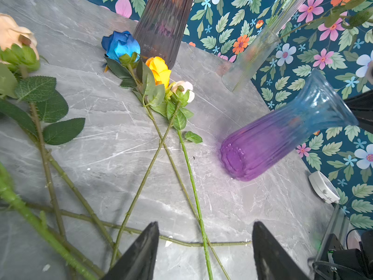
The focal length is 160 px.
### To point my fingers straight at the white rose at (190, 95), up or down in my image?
Up

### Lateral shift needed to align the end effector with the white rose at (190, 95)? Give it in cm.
Left by 3.3 centimeters

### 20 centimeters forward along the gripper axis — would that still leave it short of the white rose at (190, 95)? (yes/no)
Yes

